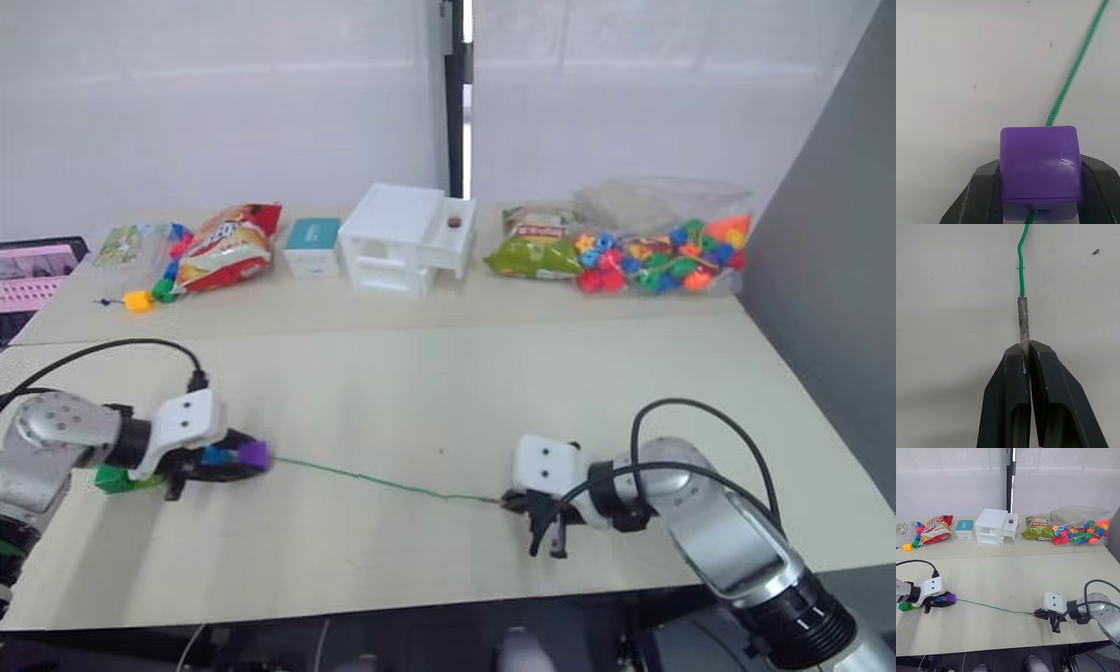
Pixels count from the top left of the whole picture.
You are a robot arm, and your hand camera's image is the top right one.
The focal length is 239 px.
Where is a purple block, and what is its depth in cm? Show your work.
Location: (1039, 171)
Edge pixels: (1001, 174), (1080, 172)
Apparent size = sqrt((1080 - 1001)^2 + (174 - 172)^2) = 79 px
Actual size: about 2.7 cm
Depth = focal length * actual size / apparent size = 239 * 2.7 / 79 = 8.2 cm
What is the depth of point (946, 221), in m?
0.07
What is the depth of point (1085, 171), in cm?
8.0
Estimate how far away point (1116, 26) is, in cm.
13.1
